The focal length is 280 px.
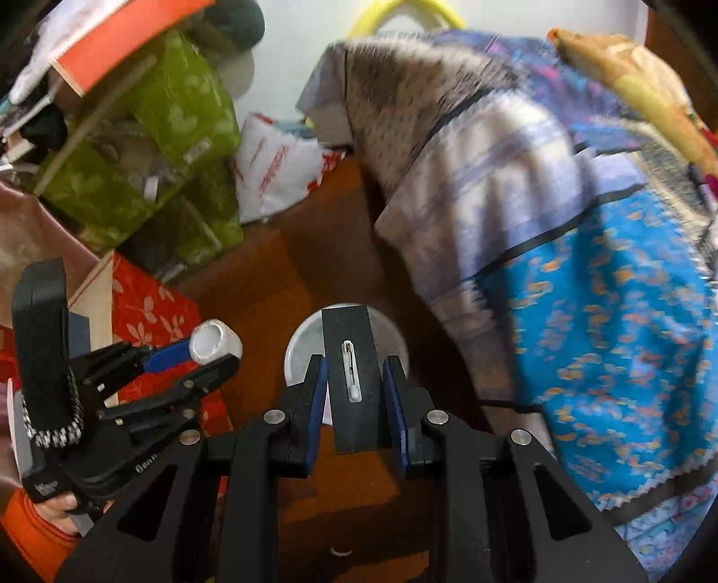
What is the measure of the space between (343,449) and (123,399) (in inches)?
15.88

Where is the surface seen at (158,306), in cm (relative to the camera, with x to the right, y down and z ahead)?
(-43.4, 2.0, 51.3)

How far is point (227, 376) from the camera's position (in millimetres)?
170

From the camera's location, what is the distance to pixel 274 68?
634mm

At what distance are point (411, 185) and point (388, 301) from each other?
421mm

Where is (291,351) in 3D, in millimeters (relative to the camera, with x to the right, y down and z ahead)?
(-91, 83, 413)

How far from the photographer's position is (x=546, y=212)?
0.15 metres

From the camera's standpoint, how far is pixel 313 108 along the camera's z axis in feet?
1.23

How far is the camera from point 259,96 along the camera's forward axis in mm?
706

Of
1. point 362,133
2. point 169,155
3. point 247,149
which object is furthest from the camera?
point 247,149

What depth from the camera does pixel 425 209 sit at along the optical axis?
8.52 inches

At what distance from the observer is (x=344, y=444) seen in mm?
103

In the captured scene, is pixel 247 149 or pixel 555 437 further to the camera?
pixel 247 149

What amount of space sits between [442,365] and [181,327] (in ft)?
1.98

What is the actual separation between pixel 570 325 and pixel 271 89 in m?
0.99

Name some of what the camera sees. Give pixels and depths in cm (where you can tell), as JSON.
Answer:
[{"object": "flat black card", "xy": [359, 404], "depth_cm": 11.4}, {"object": "tape roll", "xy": [214, 343], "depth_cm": 18.6}, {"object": "patterned blanket", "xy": [606, 292]}, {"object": "orange sleeve", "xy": [32, 534]}, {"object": "small safety pin", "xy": [351, 370], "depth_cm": 12.4}]

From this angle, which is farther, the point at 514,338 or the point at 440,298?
the point at 440,298

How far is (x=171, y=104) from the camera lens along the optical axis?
0.996 ft
